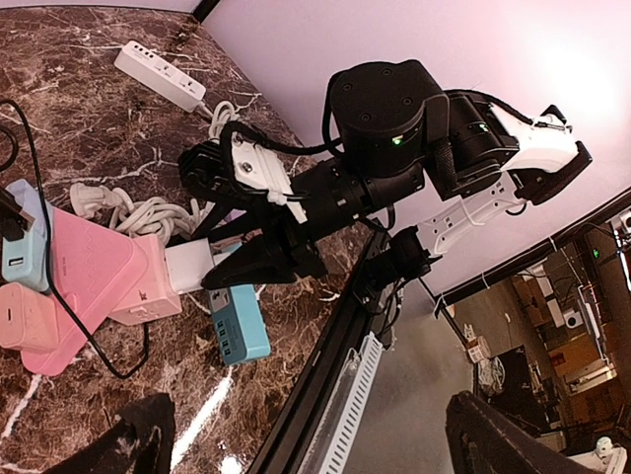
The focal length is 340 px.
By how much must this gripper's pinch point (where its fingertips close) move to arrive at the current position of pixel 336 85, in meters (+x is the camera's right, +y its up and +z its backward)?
(0.016, 0.148, -0.102)

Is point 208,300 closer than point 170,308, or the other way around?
point 170,308

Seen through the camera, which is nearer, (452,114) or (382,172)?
(382,172)

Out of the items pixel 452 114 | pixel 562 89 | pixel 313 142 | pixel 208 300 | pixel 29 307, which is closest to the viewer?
pixel 29 307

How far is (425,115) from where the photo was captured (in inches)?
7.52

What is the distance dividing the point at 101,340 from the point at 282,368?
22.1cm

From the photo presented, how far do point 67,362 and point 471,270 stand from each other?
85.7 centimetres

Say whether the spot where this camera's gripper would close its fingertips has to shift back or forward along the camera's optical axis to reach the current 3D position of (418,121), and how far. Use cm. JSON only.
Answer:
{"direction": "forward", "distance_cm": 9.0}

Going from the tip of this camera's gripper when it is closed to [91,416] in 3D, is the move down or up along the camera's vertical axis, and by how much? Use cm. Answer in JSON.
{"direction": "down", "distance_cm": 9.4}

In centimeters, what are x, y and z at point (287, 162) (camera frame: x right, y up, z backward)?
(-3.9, 15.0, -65.8)

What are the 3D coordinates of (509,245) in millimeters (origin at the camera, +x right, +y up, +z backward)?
(503, -17, -740)

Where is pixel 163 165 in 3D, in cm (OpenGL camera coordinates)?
(-19.0, 9.6, -41.5)

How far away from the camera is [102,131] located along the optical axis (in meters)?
0.358

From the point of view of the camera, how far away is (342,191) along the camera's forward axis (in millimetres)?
252

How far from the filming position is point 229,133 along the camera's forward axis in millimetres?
207

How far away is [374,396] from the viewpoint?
19.46 inches

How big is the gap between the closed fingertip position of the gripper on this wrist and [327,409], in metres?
0.362

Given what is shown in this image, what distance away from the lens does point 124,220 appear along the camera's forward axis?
31.2 centimetres

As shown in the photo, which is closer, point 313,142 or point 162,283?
point 162,283

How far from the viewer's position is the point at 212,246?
30.1 centimetres

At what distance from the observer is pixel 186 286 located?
0.278 meters

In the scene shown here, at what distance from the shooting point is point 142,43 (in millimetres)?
495

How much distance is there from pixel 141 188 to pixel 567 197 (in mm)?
857

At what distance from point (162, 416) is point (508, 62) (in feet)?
2.614

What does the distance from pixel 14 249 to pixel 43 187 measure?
0.476 feet

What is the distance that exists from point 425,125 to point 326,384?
0.363 m

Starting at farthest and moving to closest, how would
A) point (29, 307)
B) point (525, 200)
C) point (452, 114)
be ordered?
point (525, 200) → point (452, 114) → point (29, 307)
